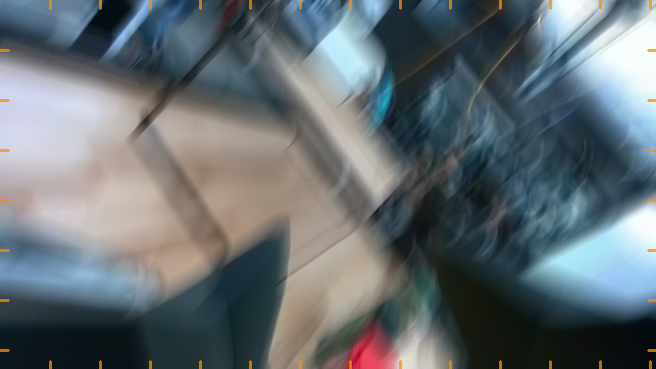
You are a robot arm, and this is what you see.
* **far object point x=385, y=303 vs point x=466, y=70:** point x=466, y=70
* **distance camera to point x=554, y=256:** 371.1 cm
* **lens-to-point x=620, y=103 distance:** 309.7 cm
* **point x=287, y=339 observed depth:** 32.0 cm
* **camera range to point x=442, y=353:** 63.6 cm
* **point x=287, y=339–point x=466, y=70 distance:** 437.6 cm
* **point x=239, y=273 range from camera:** 7.2 cm
